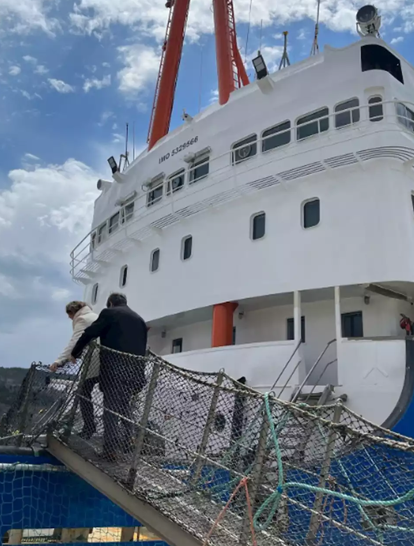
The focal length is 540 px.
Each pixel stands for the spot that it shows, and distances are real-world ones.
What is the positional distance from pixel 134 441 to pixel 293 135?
26.2ft

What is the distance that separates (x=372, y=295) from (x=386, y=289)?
301 millimetres

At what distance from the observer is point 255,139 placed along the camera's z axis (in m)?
12.3

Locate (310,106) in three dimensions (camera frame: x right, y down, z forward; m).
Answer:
(2.23, -3.57, 11.40)

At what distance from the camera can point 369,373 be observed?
857cm

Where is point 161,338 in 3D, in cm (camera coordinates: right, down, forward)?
(-117, 167, 1374)

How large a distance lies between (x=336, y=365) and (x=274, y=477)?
4.98 meters

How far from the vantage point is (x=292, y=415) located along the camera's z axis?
4.29m

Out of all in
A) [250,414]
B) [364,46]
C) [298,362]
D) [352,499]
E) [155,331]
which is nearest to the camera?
[352,499]

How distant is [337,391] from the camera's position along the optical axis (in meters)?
8.75

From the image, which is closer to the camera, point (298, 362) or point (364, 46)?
point (298, 362)

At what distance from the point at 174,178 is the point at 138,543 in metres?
9.27

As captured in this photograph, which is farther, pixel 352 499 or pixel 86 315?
pixel 86 315

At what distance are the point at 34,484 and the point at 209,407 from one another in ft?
7.13

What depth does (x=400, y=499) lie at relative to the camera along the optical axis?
3138 mm

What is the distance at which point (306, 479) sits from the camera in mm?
5180

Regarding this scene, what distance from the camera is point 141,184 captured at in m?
15.5

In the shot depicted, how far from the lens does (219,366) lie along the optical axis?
10106 mm

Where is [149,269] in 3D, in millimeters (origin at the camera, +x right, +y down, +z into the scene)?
(-1448, -81, 13586)

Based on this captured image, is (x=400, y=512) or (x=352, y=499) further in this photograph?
(x=400, y=512)

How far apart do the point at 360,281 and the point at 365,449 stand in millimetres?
5783

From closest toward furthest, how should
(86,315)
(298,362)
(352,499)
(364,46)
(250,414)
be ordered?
(352,499) → (250,414) → (86,315) → (298,362) → (364,46)

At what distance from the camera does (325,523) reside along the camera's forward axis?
4804 mm
